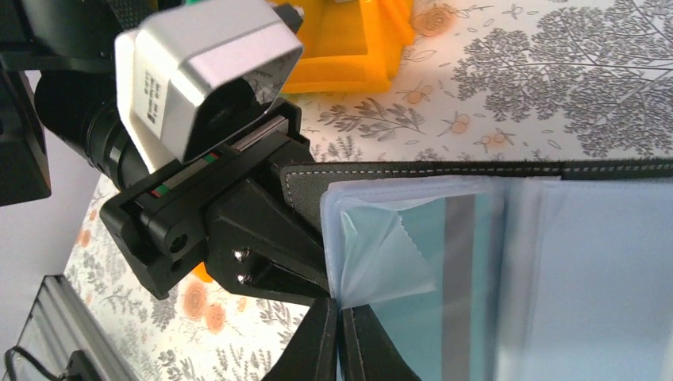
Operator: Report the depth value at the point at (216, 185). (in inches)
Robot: 5.1 in
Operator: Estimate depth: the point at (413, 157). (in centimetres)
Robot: 26.6 cm
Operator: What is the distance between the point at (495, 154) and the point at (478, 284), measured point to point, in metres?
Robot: 0.146 m
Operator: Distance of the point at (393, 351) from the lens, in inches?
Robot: 2.5 in
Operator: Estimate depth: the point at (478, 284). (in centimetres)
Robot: 11.2 cm
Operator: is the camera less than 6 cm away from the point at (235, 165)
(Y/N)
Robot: N
